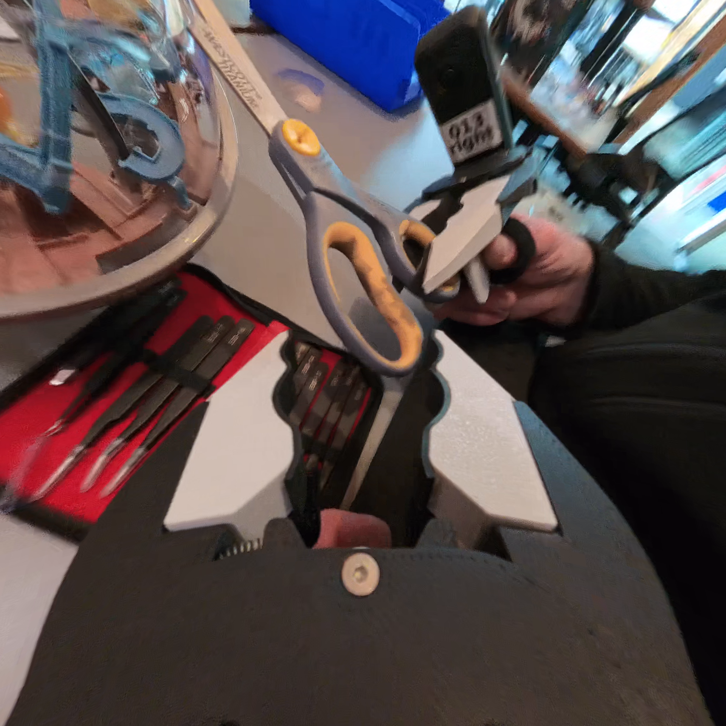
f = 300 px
[INFO] distance from the grey table at (373,157) to the blue bin at (353,47): 0.18 metres.
[INFO] point (255,452) z distance from camera: 0.07 metres.
[INFO] distance between point (501,142) and point (371,445): 0.24 metres.
[INFO] point (371,445)-the blue bin at (353,47) closer to camera: Point (371,445).
